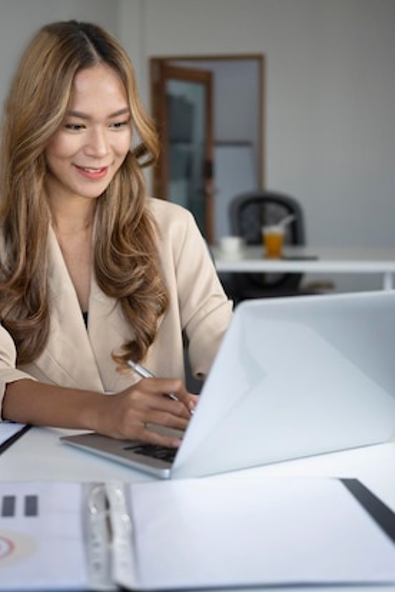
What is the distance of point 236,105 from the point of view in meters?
9.32

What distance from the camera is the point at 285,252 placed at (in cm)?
439

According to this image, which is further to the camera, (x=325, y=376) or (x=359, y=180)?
(x=359, y=180)

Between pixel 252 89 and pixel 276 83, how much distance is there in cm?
208

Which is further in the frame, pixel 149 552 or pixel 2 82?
pixel 2 82

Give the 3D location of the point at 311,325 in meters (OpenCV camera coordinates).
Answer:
(0.11, 0.03, 0.93)

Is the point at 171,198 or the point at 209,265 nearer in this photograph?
the point at 209,265

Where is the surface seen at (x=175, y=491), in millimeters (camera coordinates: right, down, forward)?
(-20, 180, 926)

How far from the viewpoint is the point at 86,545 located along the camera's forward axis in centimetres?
77

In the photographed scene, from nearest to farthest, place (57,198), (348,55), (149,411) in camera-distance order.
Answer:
(149,411)
(57,198)
(348,55)

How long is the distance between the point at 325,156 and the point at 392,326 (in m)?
6.38

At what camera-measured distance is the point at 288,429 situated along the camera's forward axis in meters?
1.02

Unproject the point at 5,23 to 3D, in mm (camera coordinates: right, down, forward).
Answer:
(-1001, -1418, 5187)

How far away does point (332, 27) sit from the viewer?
7128mm

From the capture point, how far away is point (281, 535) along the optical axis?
794 millimetres

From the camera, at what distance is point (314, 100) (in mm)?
7229

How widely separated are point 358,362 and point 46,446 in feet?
1.26

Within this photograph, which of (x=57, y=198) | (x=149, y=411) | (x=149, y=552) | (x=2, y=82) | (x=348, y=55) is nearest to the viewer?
(x=149, y=552)

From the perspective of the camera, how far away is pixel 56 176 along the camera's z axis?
166 cm

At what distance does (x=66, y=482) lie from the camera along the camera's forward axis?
0.95 m

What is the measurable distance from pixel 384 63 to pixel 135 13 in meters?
1.82

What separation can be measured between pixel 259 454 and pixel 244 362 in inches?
6.1

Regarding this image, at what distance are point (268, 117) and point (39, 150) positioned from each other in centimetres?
587
